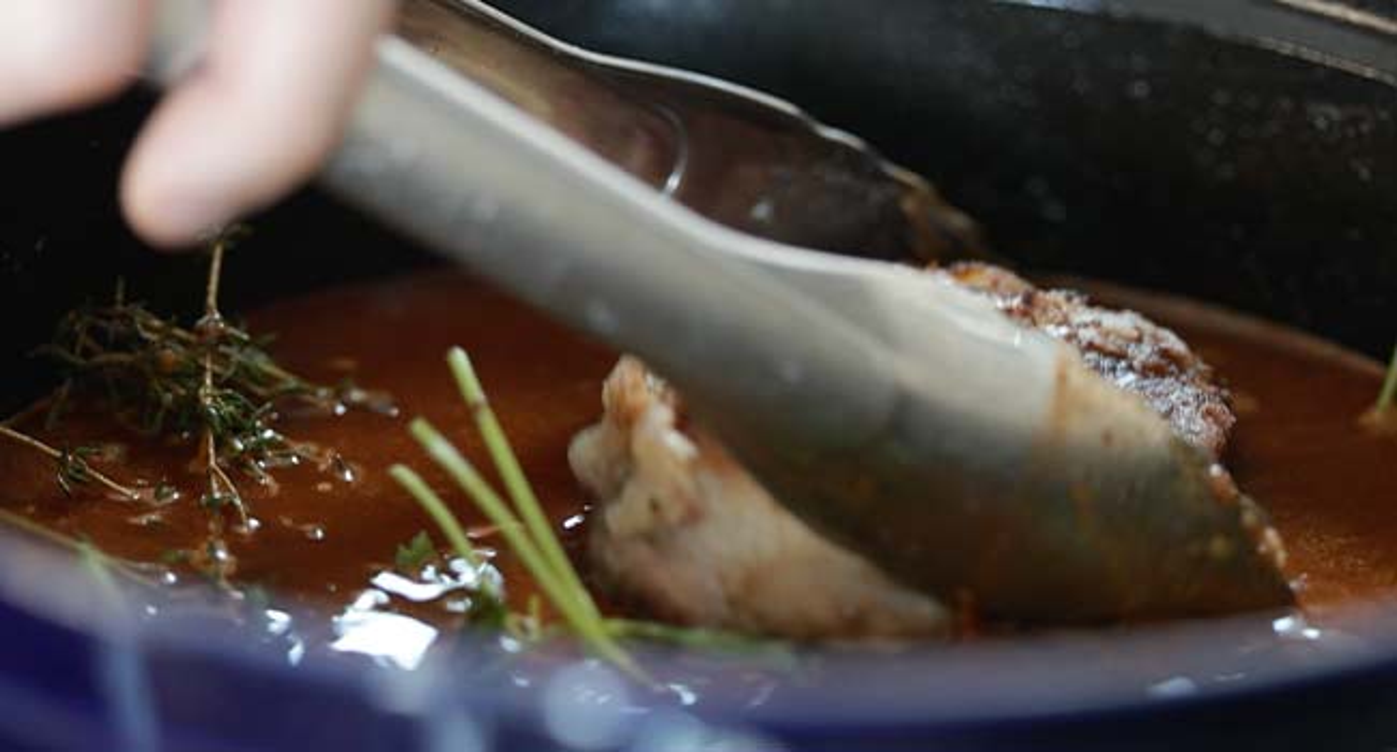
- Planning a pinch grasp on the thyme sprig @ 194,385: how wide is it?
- roughly 0.036 m
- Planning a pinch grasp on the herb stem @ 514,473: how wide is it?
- roughly 0.003 m
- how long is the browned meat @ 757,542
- roughly 0.090 m
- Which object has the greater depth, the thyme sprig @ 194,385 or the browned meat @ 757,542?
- the thyme sprig
